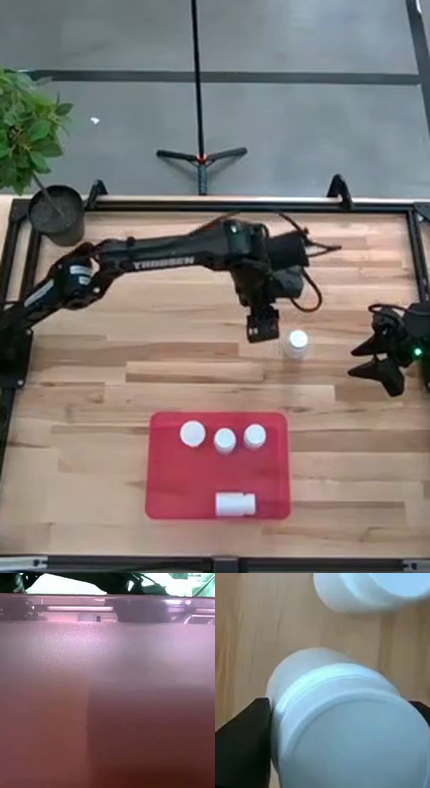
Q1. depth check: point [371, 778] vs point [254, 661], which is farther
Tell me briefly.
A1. Point [254, 661] is further.

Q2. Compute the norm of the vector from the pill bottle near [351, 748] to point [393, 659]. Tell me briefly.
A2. It's about 13.7cm.

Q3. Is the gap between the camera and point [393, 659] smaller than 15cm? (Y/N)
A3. N

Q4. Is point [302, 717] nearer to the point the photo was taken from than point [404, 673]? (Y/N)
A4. Y

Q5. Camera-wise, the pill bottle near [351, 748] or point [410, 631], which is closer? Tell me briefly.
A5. The pill bottle near [351, 748], I think.

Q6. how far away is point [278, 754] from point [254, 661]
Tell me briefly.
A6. Close to 11.8cm.

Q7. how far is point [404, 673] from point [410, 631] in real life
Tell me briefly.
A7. I'd say 2.4cm.

